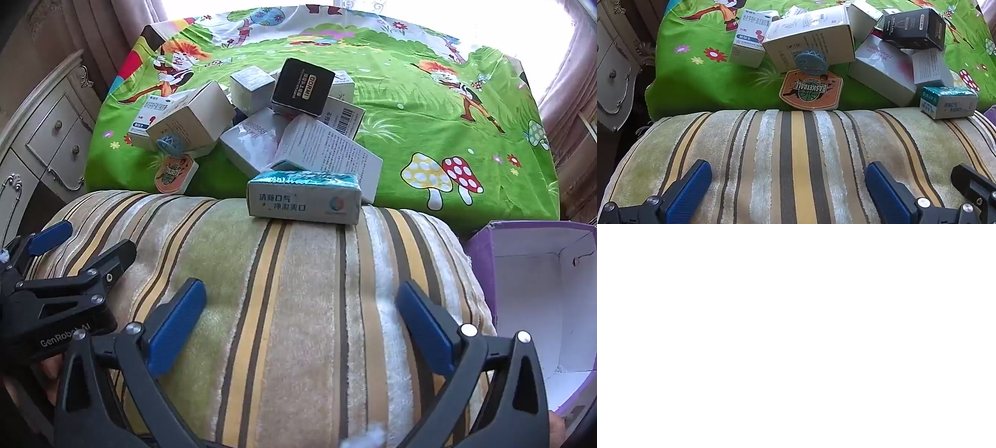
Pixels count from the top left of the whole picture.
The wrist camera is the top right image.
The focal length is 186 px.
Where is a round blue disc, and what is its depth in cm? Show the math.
Pixel: (811, 61)
Endpoints: (796, 55), (827, 70)
Span in pixels = sqrt((827 - 796)**2 + (70 - 55)**2) = 34 px
Actual span ~ 3.6 cm
Distance from the camera = focal length * actual span / span in pixels = 186 * 3.6 / 34 = 19.7 cm
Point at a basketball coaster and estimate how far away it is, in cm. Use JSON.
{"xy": [811, 90], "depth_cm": 19.9}
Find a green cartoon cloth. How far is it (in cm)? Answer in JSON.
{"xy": [701, 80], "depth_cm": 21.2}
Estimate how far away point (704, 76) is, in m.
0.216
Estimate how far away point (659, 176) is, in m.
0.105
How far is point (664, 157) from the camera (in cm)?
11.9
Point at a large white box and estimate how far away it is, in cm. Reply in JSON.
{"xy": [811, 38], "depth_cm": 18.3}
